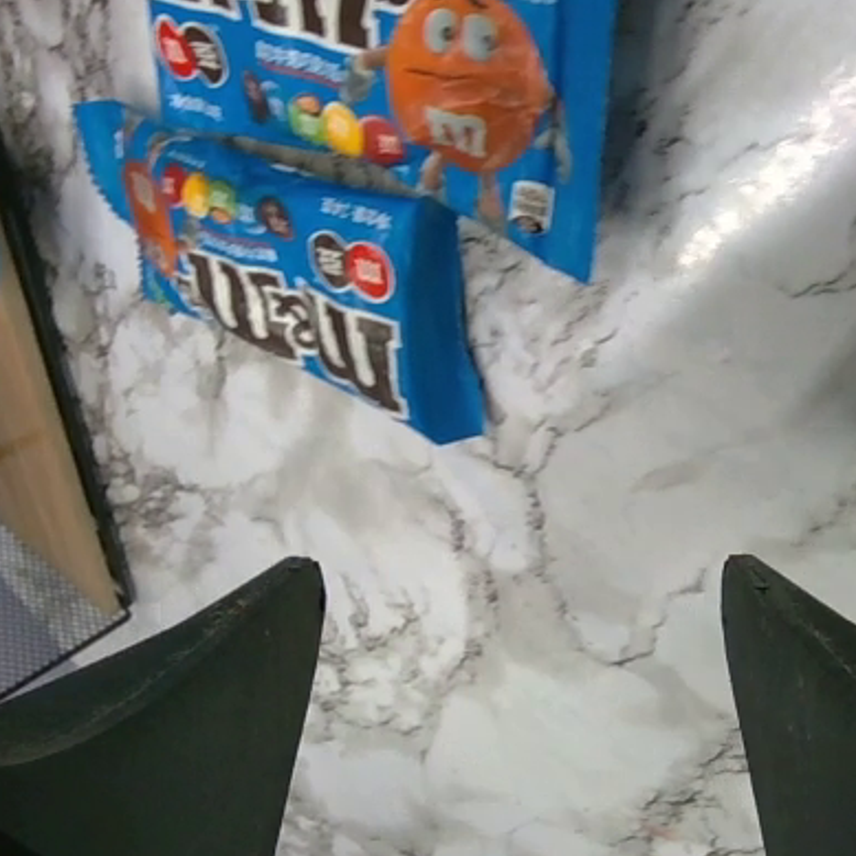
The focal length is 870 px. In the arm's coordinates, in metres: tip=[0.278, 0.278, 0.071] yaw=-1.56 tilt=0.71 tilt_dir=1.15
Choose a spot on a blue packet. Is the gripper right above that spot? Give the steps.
Blue packet: at (432, 56)
Where the gripper would land: (684, 441)
Error right in the picture ≈ -0.044 m
Error up in the picture ≈ 0.074 m
Picture right, in the arm's axes = (cos(yaw), sin(yaw)) = (cos(-1.56), sin(-1.56)) = (0.011, -1.000)
Picture up, in the arm's axes = (-sin(yaw), cos(yaw)) = (1.000, 0.011)
Move = error right × picture right + error up × picture up = -0.044 × (0.011, -1.000) + 0.074 × (1.000, 0.011) = (0.074, 0.045) m
Goal = tip + move = (0.278, 0.278) + (0.074, 0.045) = (0.352, 0.323) m
Length of the move = √(0.074² + 0.045²) = 0.087 m
Lined up (within 0.02 m)? 0.087 ≥ 0.02, so no
